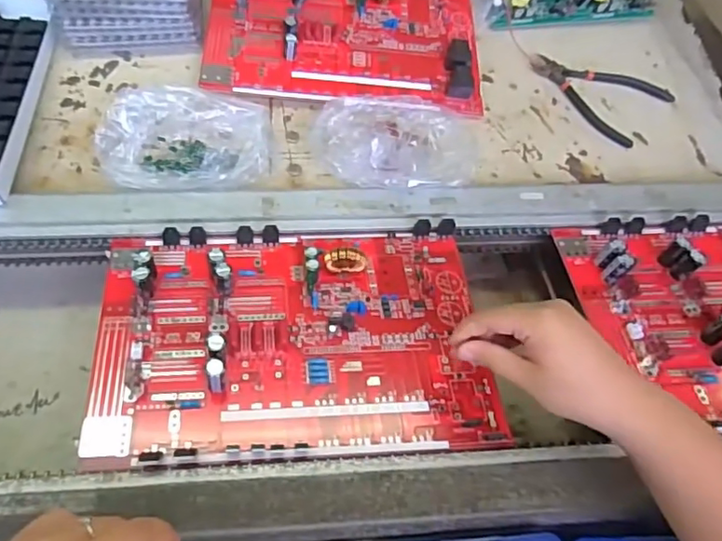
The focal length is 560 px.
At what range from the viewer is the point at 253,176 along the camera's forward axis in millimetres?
548

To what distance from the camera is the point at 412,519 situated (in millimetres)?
396

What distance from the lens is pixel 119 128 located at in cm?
53.1

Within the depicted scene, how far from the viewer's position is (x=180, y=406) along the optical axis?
0.422 meters

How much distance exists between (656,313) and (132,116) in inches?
20.73

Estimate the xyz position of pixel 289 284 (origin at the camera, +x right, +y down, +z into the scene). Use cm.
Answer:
(-6.5, 1.1, 49.2)

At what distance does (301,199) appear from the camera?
1.747 ft

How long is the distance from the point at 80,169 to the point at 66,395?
8.86 inches

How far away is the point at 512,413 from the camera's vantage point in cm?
57.8

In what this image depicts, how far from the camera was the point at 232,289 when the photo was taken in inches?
18.94

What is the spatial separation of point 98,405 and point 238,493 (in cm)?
12.7

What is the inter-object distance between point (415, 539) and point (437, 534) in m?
0.015

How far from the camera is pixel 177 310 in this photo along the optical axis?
0.464 meters

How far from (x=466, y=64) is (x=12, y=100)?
1.622ft

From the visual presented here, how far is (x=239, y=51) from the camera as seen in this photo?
61.2cm

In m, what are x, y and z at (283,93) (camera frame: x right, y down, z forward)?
(-0.087, -0.198, 0.601)

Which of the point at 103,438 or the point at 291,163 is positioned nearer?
the point at 103,438

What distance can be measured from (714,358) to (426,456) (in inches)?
10.66

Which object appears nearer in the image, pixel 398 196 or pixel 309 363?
pixel 309 363

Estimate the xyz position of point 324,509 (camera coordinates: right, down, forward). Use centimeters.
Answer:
(-2.7, 16.0, 39.2)

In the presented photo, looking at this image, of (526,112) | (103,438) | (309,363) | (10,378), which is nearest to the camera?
(103,438)

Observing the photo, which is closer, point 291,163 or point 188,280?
point 188,280

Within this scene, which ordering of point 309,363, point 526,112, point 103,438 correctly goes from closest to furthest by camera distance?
1. point 103,438
2. point 309,363
3. point 526,112
